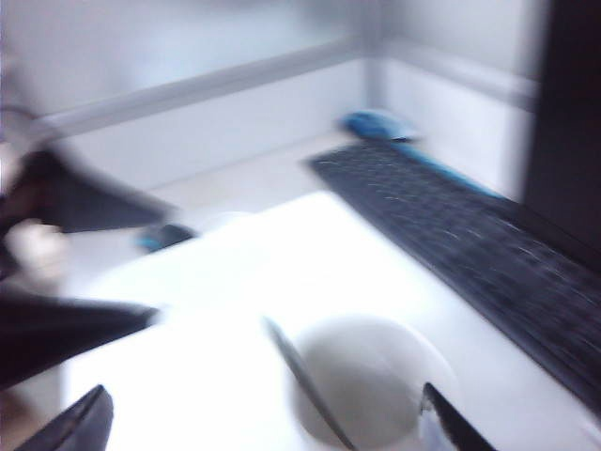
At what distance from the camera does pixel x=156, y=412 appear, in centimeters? 35.0 cm
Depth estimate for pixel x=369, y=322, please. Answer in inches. 10.0 in
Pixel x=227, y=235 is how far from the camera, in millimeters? 532 mm
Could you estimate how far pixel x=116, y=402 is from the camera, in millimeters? 362 mm
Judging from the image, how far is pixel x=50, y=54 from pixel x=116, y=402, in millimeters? 500 mm
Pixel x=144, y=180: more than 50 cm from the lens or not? yes
